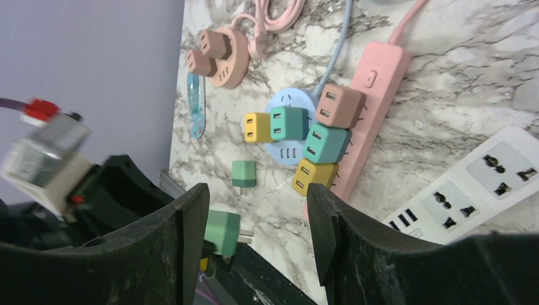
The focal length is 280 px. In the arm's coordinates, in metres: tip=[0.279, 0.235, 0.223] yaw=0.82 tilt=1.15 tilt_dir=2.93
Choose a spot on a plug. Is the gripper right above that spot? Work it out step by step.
Plug: at (341, 103)
Where the gripper would land: (414, 173)
Offset right in the image ~ -0.041 m
Offset up in the image ~ 0.071 m
Image right, in the arm's axes = (cos(yaw), sin(yaw)) = (cos(0.82), sin(0.82)) = (0.682, 0.731)
Image up, in the arm's axes = (-sin(yaw), cos(yaw)) = (-0.731, 0.682)
Move = offset right * image right + offset up * image up = -0.041 * (0.682, 0.731) + 0.071 * (-0.731, 0.682) = (-0.080, 0.018) m
Target = tip + move = (0.279, 0.235) + (-0.080, 0.018) = (0.199, 0.253) m
Distance to move = sqrt((-0.080)**2 + 0.018**2) = 0.082 m
Lined up (within 0.02 m)? 0.082 >= 0.02, so no
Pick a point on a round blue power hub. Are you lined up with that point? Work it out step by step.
Round blue power hub: at (285, 150)
Where the gripper would land: (414, 173)
Offset right in the image ~ -0.161 m
Offset up in the image ~ 0.029 m
Image right, in the arm's axes = (cos(yaw), sin(yaw)) = (cos(0.82), sin(0.82)) = (0.682, 0.731)
Image up, in the arm's axes = (-sin(yaw), cos(yaw)) = (-0.731, 0.682)
Move = offset right * image right + offset up * image up = -0.161 * (0.682, 0.731) + 0.029 * (-0.731, 0.682) = (-0.131, -0.098) m
Target = tip + move = (0.279, 0.235) + (-0.131, -0.098) = (0.148, 0.137) m
Distance to move = sqrt((-0.131)**2 + (-0.098)**2) = 0.164 m
Lined up (within 0.02 m)? 0.164 >= 0.02, so no
